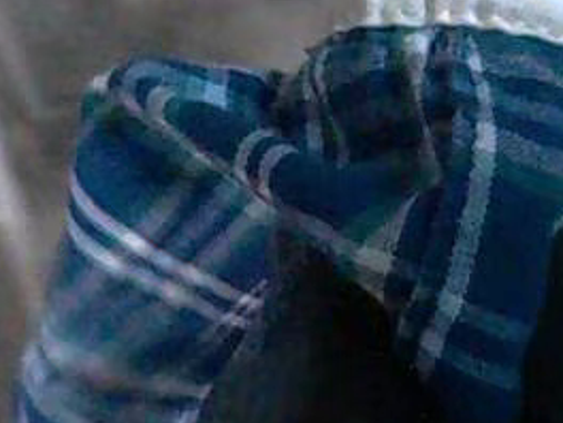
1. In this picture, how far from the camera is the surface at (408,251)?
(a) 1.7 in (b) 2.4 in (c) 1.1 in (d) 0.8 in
(b)
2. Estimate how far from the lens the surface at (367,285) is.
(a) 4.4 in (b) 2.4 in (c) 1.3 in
(b)
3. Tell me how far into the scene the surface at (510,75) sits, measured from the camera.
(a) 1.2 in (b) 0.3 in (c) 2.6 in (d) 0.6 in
(c)
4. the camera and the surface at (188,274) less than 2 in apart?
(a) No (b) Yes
(a)
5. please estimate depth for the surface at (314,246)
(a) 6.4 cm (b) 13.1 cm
(a)
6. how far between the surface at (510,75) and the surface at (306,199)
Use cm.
1.9 cm
